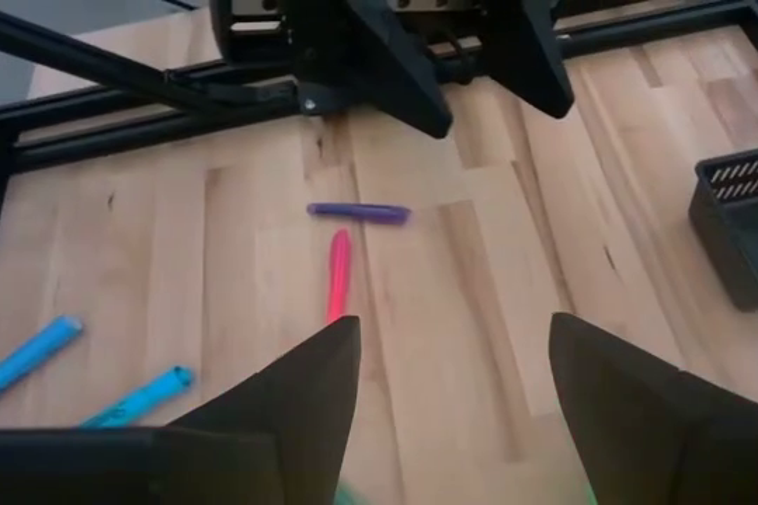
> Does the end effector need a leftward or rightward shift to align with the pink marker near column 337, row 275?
Left.
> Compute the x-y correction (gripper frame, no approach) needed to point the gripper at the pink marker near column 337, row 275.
7.2 centimeters to the left, 8.6 centimeters down.
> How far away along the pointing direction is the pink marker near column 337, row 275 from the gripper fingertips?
23.7 centimeters.
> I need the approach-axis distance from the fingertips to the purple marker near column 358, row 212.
27.4 centimeters.
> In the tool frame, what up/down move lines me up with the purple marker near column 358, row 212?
4.4 centimeters down.
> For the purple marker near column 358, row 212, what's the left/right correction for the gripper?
5.8 centimeters to the left.
